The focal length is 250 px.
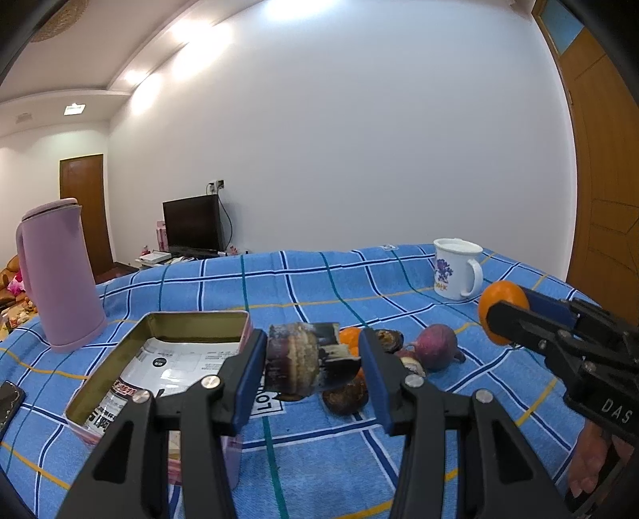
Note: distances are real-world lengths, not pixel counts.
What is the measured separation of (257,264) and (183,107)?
2.29m

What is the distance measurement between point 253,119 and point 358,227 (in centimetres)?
108.0

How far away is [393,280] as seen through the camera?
456 millimetres

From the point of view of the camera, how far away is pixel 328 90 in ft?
3.91

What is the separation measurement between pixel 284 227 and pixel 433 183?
971 mm

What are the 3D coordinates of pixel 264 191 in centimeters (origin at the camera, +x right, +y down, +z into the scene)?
(-33.5, -55.7, 158.6)

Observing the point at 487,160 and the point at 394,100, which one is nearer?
the point at 487,160

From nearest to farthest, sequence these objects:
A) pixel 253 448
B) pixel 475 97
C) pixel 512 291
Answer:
1. pixel 512 291
2. pixel 253 448
3. pixel 475 97

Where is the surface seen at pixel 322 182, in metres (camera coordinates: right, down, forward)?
(0.059, -0.544, 1.397)

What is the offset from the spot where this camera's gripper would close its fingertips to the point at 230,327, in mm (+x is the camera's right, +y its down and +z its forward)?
(-101, 31, 152)

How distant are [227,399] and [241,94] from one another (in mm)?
2008

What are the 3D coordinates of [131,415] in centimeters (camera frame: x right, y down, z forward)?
(-5.7, 4.5, 5.1)

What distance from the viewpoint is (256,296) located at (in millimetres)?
396

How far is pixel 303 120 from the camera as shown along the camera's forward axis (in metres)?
1.32

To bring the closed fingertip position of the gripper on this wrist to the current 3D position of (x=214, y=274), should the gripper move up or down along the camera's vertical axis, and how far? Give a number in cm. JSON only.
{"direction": "up", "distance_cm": 3.2}

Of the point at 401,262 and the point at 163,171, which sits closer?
the point at 401,262

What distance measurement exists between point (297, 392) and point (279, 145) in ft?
5.30

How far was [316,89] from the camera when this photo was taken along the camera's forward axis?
1213 millimetres

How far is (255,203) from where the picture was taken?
5.394 feet

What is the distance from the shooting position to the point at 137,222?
2484 millimetres

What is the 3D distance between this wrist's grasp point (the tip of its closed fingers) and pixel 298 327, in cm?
1.7

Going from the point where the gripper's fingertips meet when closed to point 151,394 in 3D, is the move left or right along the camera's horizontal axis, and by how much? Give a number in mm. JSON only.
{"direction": "left", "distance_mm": 56}

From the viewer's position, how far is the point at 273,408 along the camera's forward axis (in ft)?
0.64

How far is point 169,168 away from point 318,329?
256.6cm

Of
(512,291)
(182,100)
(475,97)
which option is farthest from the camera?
(182,100)

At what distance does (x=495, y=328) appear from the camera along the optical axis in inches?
4.00

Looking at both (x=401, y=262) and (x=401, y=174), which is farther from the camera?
(x=401, y=174)
